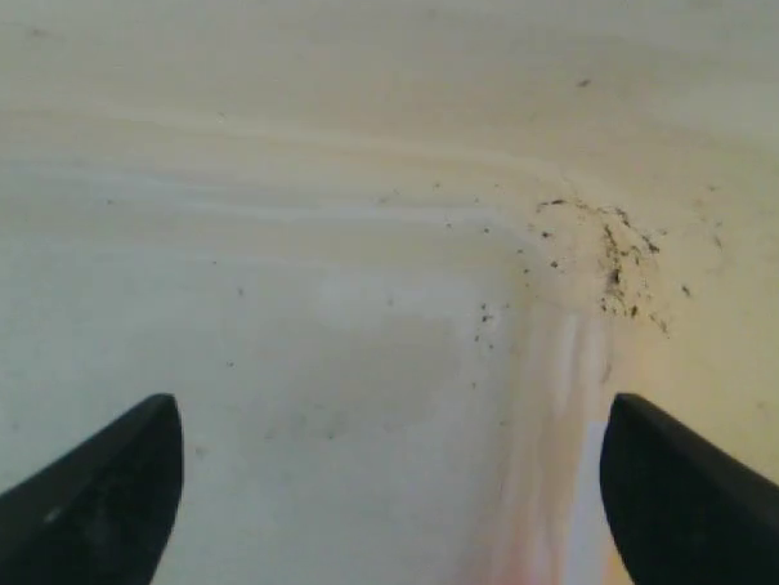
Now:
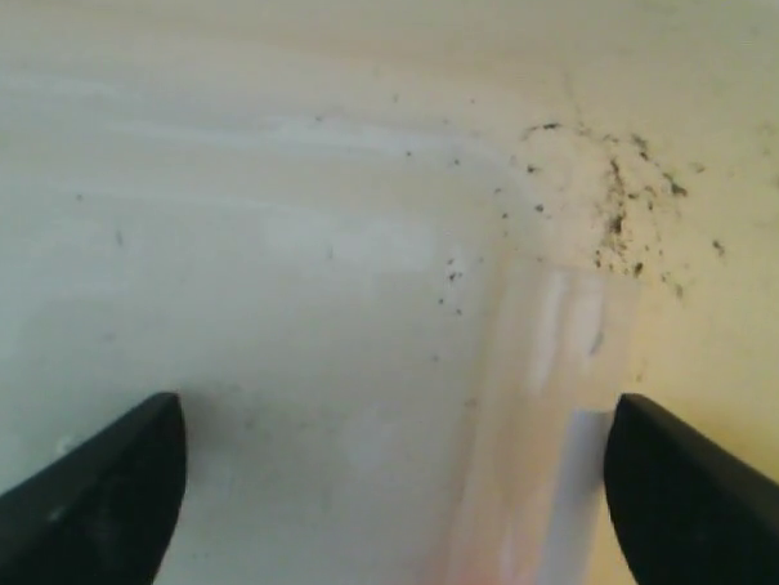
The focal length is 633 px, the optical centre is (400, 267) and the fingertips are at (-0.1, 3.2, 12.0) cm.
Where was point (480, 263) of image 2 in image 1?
[508, 308]
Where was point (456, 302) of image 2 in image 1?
[489, 339]
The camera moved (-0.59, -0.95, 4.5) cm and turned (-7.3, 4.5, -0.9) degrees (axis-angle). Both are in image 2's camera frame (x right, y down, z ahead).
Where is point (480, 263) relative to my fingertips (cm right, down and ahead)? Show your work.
In image 1: (508, 308)
Lens distortion: small
With the camera's turn undone = (508, 308) rotated by (7.3, -4.5, 0.9) degrees = (457, 228)
Parallax in y = 228 - 263 = -35 px
Pixels from centre = 228 - 267 = -39 px
Depth = (focal length × move down - pixels from centre × move ahead) / parallax = (633 × (-0.95) - (-39) × 4.5) / (-35) = (-601.35 - (-175.5)) / (-35) = -425.85 / (-35) = 12.2 cm
Right of the camera = (x - centre x) × depth / focal length = (480 - 400) × 12.2 / 633 = 1.5 cm
Down from the camera = (y - centre y) × depth / focal length = (263 - 267) × 12.2 / 633 = -0.1 cm
Offset = (right, down, depth) - fingertips = (1.5, -0.1, 12.2) - (-0.1, 3.2, 12.0) = (1.6, -3.3, 0.2) cm
Would closing now pinch that exact spot? no
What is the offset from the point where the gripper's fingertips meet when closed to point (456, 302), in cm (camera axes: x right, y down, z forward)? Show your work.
In image 1: (489, 339)
Lens distortion: small
With the camera's turn undone = (489, 339) rotated by (7.3, -4.5, 0.9) degrees = (438, 259)
Parallax in y = 259 - 302 = -43 px
Pixels from centre = 259 - 267 = -8 px
Depth = (focal length × move down - pixels from centre × move ahead) / parallax = (633 × (-0.95) - (-8) × 4.5) / (-43) = (-601.35 - (-36)) / (-43) = -565.35 / (-43) = 13.1 cm
Right of the camera = (x - centre x) × depth / focal length = (456 - 400) × 13.1 / 633 = 1.2 cm
Down from the camera = (y - centre y) × depth / focal length = (302 - 267) × 13.1 / 633 = 0.7 cm
Offset = (right, down, depth) - fingertips = (1.2, 0.7, 13.1) - (-0.1, 3.2, 12.0) = (1.3, -2.5, 1.1) cm
Would closing now pinch that exact spot? no
